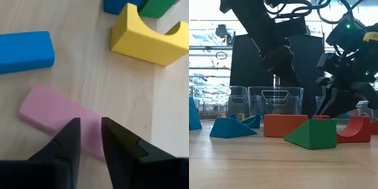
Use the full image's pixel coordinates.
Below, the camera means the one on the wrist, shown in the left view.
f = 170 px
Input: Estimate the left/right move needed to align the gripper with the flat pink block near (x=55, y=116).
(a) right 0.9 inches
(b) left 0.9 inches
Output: (b)
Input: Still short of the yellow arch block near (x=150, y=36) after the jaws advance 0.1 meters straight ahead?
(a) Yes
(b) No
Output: (b)
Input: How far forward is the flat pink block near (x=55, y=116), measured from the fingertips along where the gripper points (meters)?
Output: 0.010 meters
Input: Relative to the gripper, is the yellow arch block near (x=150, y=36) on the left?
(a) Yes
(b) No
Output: (b)
